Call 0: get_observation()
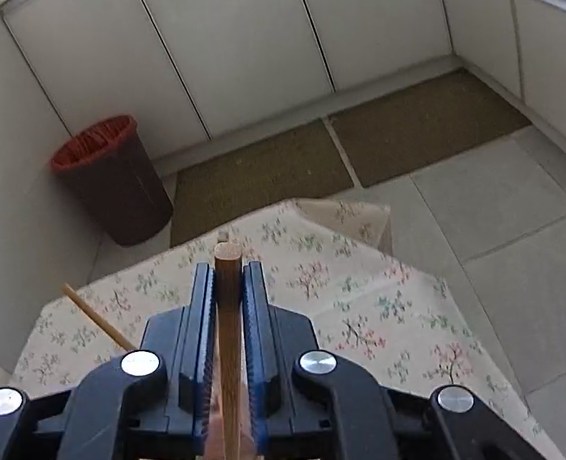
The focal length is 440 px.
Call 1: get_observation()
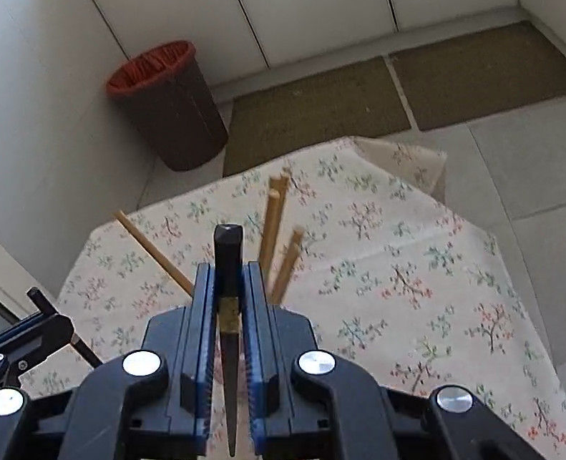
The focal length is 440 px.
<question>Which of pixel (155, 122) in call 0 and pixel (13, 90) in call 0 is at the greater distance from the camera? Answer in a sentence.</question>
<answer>Depth comparison of pixel (155, 122) in call 0 and pixel (13, 90) in call 0: the farther is pixel (155, 122) in call 0.</answer>
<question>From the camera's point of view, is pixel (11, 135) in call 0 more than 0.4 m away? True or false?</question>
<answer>true</answer>
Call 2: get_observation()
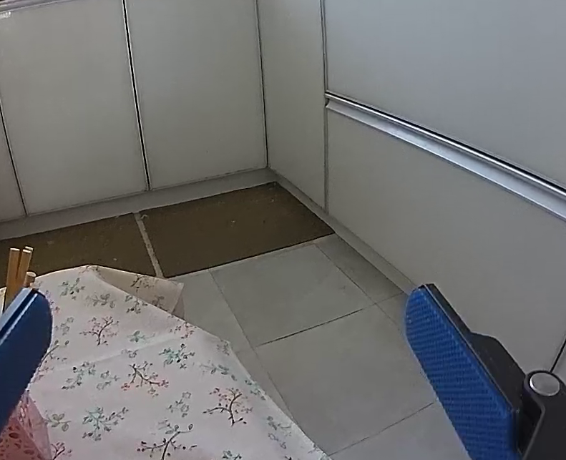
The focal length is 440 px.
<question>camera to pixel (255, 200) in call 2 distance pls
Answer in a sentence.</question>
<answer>The camera is separated from pixel (255, 200) in call 2 by 1.444 m.</answer>
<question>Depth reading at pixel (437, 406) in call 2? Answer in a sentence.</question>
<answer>The camera is separated from pixel (437, 406) in call 2 by 0.722 m.</answer>
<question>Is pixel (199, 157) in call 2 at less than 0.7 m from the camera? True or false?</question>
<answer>false</answer>
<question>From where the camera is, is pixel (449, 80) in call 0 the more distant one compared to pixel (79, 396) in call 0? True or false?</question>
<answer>true</answer>
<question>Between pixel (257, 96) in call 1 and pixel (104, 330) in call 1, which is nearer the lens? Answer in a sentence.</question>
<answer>When pixel (104, 330) in call 1 and pixel (257, 96) in call 1 are compared by distance to the camera, the closer is pixel (104, 330) in call 1.</answer>
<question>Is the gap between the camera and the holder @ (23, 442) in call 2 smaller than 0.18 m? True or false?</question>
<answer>false</answer>
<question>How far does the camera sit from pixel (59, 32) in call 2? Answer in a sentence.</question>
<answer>The distance from the camera to pixel (59, 32) in call 2 is 1.007 m.</answer>
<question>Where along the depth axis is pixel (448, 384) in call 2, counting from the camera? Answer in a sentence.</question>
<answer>The distance from the camera to pixel (448, 384) in call 2 comes out to 0.094 m.</answer>
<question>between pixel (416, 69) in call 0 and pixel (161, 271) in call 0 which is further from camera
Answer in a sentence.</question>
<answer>Out of pixel (416, 69) in call 0 and pixel (161, 271) in call 0, the one further from the camera is pixel (416, 69) in call 0.</answer>
